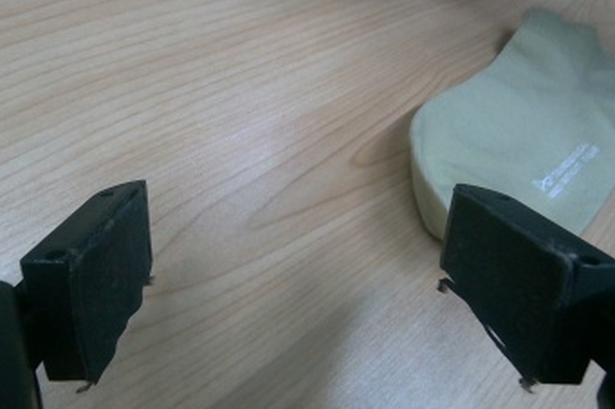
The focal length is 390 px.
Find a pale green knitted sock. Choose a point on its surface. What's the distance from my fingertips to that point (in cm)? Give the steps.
Where the fingertips would meet: pixel (295, 219), depth: about 11.4 cm
Pale green knitted sock: pixel (531, 134), depth: about 17.6 cm
Forward = object depth - fingertip depth = 17.6 - 11.4 = 6.2 cm
Right of the fingertips: about 11.2 cm
Down from the fingertips: about -3.4 cm
Straight-line distance = sqrt(forward^2 + right^2 + down^2) = sqrt(6.2^2 + 11.2^2 + (-3.4)^2) = 13.2 cm
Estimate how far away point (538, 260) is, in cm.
6.8
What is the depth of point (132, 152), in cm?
13.2
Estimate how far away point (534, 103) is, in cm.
18.9
